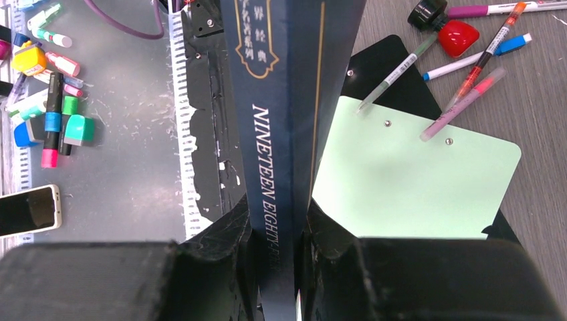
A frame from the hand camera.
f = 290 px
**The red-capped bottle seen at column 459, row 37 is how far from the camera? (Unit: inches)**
13 inches or so.

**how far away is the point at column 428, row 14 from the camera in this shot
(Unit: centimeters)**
I'd say 33 centimeters.

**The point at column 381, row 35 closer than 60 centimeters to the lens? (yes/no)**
Yes

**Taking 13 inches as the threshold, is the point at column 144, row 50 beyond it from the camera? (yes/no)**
Yes

